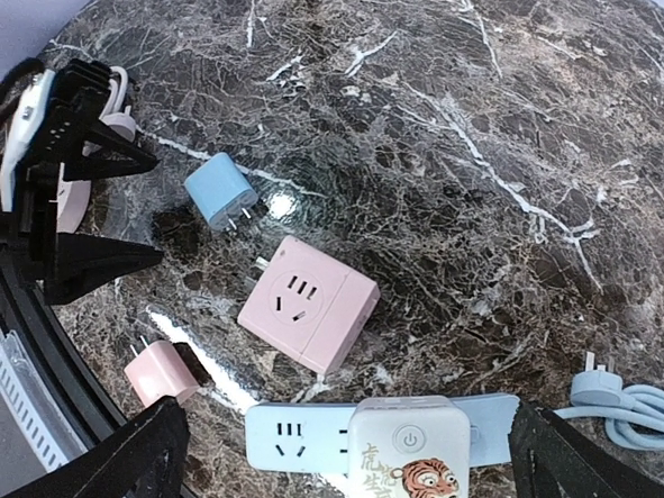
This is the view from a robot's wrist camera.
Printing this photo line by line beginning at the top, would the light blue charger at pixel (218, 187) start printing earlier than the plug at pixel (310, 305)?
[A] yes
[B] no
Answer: [A]
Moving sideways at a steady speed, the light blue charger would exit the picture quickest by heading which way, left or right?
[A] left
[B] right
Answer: [A]
